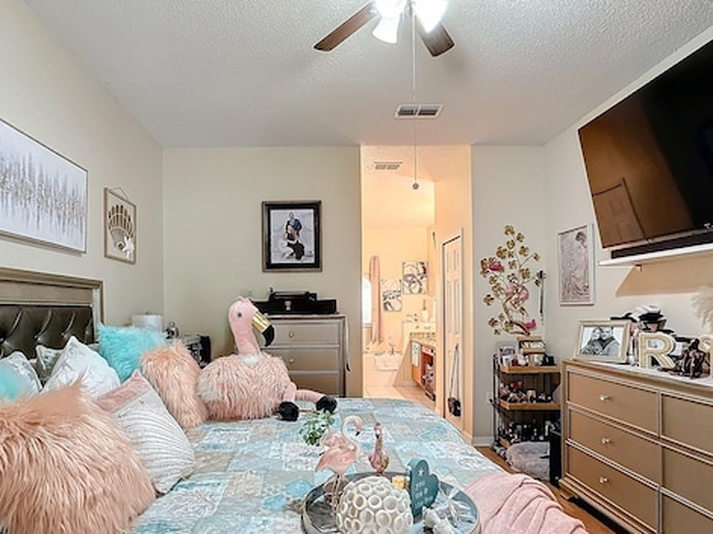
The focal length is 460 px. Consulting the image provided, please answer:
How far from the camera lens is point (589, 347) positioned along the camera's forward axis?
3.02 meters

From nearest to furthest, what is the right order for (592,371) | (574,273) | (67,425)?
(67,425)
(592,371)
(574,273)

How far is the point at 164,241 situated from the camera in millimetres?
3936

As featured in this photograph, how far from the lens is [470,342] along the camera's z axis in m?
4.25

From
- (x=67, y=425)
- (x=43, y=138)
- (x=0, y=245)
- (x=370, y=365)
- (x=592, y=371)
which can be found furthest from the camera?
(x=370, y=365)

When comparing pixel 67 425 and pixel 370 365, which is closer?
pixel 67 425

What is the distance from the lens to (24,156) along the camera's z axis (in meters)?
1.92

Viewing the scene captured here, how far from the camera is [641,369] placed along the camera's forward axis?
2540 millimetres

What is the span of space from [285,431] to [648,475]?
5.87ft

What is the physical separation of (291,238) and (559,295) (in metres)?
2.29

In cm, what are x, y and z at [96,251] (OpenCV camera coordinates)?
(-156, -9, 266)

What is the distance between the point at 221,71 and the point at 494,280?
280 cm

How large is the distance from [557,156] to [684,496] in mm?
2724

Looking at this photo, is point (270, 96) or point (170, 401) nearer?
point (170, 401)

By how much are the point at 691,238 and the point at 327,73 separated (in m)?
2.10

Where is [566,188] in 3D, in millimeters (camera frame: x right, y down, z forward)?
(1664, -617, 3904)

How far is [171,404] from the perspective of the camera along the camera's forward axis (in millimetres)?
1940

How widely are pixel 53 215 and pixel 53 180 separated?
0.17 metres

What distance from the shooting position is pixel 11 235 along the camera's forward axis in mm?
1811

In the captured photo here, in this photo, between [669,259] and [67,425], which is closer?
[67,425]

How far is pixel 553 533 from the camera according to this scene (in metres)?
1.04

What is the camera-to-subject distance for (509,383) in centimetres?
392

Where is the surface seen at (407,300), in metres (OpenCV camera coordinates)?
(0.84, 0.57, 7.83)
